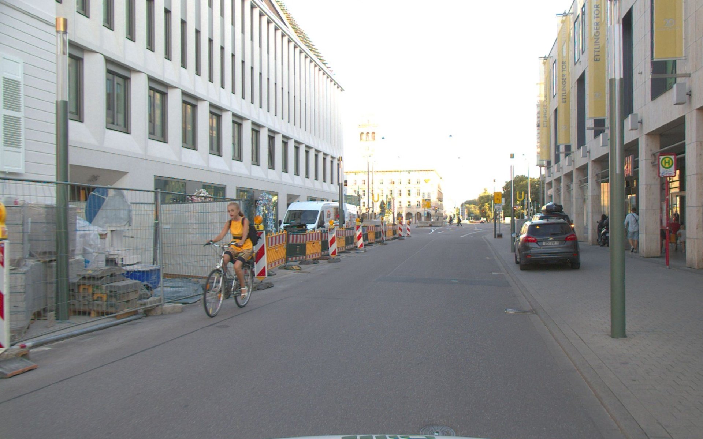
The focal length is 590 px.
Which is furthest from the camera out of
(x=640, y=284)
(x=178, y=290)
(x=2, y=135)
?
(x=2, y=135)

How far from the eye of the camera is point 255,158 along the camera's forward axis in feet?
111

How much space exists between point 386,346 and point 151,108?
710 inches

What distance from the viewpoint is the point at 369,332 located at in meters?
7.94

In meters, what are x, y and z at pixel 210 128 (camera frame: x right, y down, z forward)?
(-6.69, -3.80, 26.91)

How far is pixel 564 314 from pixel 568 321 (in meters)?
0.66

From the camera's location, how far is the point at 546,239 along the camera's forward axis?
1749 cm

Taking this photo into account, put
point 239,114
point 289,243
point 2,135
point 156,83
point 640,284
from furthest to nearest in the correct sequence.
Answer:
point 239,114 > point 156,83 > point 289,243 > point 2,135 > point 640,284

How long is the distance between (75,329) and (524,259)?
13304mm

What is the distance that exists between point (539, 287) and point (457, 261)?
8.35 m

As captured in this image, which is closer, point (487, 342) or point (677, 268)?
point (487, 342)

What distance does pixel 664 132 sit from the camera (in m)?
21.0

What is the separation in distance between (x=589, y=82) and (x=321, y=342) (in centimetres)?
2360

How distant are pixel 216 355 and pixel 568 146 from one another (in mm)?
37481

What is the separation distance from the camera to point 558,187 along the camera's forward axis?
134 ft

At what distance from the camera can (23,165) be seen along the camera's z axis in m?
14.9

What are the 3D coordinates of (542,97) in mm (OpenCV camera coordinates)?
(14516, -8887, 46442)

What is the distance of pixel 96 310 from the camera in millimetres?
9456

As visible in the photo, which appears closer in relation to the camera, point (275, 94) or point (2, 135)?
point (2, 135)

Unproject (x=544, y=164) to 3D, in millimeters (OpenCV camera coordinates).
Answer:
(16215, -4261, 51148)

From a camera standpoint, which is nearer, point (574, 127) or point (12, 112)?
point (12, 112)

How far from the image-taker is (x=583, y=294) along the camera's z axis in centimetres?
1195

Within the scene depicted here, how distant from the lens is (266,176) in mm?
34188
